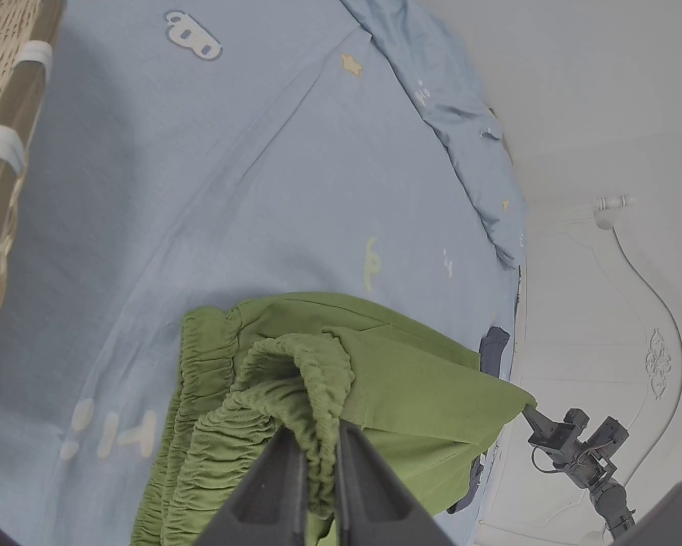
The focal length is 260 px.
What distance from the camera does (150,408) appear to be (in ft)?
0.345

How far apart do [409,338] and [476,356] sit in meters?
0.219

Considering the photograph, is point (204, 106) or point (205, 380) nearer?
point (205, 380)

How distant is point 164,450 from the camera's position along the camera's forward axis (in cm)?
10.5

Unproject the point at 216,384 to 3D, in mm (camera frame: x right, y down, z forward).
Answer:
(-64, 58, 122)

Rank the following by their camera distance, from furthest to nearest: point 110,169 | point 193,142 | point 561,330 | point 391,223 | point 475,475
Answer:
point 561,330, point 475,475, point 391,223, point 193,142, point 110,169

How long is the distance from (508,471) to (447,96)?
107.7cm

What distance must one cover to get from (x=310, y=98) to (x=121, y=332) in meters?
0.230

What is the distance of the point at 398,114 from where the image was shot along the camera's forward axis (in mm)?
339

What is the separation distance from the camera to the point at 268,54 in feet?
0.595

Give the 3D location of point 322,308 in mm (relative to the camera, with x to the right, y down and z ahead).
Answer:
(-13, 26, 190)

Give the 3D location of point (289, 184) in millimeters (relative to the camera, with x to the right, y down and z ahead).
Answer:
(-37, -66, 188)

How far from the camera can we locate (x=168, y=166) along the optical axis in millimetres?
125

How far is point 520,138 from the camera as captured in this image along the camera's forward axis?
129.3cm

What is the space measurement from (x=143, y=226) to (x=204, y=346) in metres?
0.070

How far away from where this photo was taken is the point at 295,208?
7.51 inches

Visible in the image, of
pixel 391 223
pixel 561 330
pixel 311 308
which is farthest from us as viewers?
pixel 561 330

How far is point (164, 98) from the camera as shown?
0.122 m

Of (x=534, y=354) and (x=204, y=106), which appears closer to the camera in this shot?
(x=204, y=106)

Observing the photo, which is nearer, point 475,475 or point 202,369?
point 202,369

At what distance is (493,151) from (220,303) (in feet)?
2.241

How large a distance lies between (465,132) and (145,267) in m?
0.548

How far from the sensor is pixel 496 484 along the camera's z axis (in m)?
0.674
